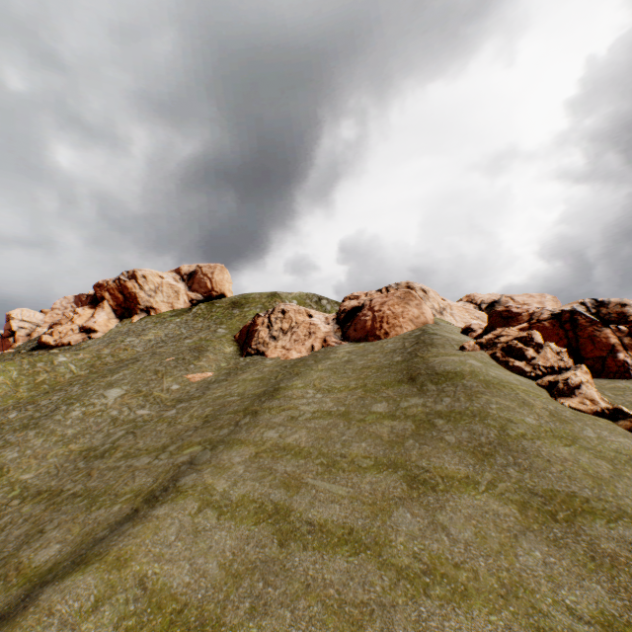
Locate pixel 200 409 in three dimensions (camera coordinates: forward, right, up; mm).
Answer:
(21031, -7657, -6211)

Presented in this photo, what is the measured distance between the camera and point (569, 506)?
8.82m

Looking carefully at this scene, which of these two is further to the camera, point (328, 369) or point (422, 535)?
point (328, 369)

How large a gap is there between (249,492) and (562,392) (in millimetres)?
14556

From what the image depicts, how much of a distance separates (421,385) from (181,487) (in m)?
11.8

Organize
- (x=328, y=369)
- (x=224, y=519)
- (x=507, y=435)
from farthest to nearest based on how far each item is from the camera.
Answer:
(x=328, y=369) > (x=507, y=435) > (x=224, y=519)

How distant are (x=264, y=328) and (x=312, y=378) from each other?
17.7 meters

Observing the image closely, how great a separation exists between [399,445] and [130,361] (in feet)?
112

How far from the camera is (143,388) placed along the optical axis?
27.7 metres

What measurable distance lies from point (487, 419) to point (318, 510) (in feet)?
25.1

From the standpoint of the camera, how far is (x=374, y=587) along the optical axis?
7.12 m

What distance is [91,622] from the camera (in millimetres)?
6781

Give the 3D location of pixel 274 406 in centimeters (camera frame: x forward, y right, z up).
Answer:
(1767, -235, -505)

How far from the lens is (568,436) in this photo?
457 inches

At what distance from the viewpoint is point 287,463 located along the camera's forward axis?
12125 millimetres

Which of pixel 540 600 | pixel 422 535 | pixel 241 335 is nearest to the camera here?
pixel 540 600

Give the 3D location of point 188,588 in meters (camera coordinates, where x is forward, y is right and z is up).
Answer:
(7.59, -3.07, -6.53)

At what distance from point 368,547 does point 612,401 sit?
15.5 m

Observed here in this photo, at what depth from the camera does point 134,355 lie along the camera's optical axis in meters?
39.3

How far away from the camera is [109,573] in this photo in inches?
307

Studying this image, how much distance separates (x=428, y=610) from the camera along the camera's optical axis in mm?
6590

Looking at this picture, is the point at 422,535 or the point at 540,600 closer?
the point at 540,600

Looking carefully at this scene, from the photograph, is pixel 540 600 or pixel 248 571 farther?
pixel 248 571
